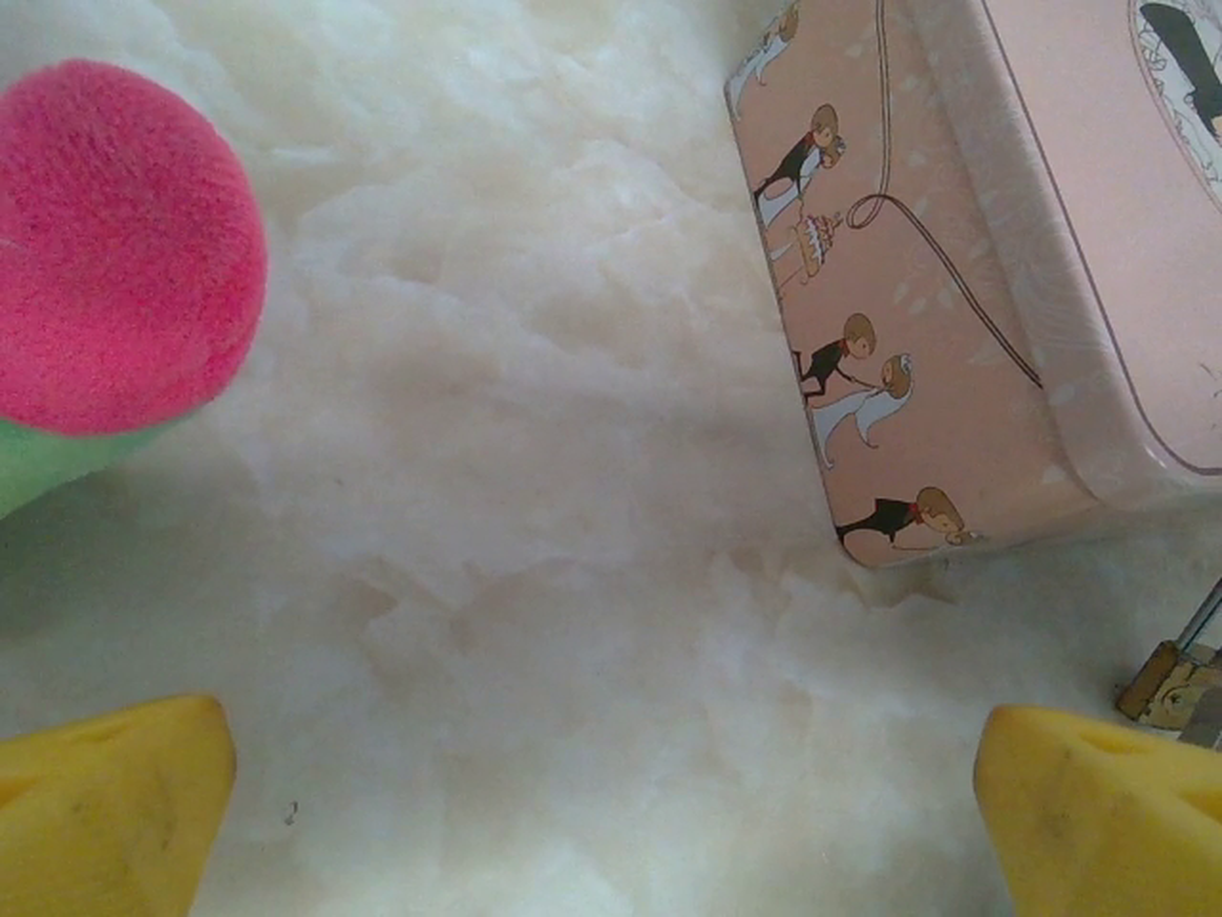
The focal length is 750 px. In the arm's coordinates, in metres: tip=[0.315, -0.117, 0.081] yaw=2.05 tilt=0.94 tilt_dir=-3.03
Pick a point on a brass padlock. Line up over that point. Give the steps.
Brass padlock: at (1169, 677)
Spot straight below the gripper: (451, 751)
Gap right in the image ≈ 0.211 m
Gap up in the image ≈ 0.023 m
Image right, in the arm's axes = (cos(yaw), sin(yaw)) = (cos(2.05), sin(2.05)) = (-0.461, 0.887)
Image up, in the arm's axes = (-sin(yaw), cos(yaw)) = (-0.887, -0.461)
Move = gap right × image right + gap up × image up = 0.211 × (-0.461, 0.887) + 0.023 × (-0.887, -0.461) = (-0.118, 0.177) m
Goal = tip + move = (0.315, -0.117) + (-0.118, 0.177) = (0.197, 0.060) m
Length of the move = √((-0.118)² + 0.177²) = 0.213 m
Lined up before the move (within 0.02 m)? 0.213 ≥ 0.02, so no
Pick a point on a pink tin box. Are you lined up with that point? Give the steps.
Pink tin box: at (993, 268)
Spot straight below the gripper: (451, 751)
Gap right in the image ≈ 0.091 m
Gap up in the image ≈ 0.098 m
Image right, in the arm's axes = (cos(yaw), sin(yaw)) = (cos(2.05), sin(2.05)) = (-0.461, 0.887)
Image up, in the arm's axes = (-sin(yaw), cos(yaw)) = (-0.887, -0.461)
Move = gap right × image right + gap up × image up = 0.091 × (-0.461, 0.887) + 0.098 × (-0.887, -0.461) = (-0.129, 0.036) m
Goal = tip + move = (0.315, -0.117) + (-0.129, 0.036) = (0.186, -0.081) m
Length of the move = √((-0.129)² + 0.036²) = 0.134 m
Lined up (within 0.02 m)? 0.134 ≥ 0.02, so no
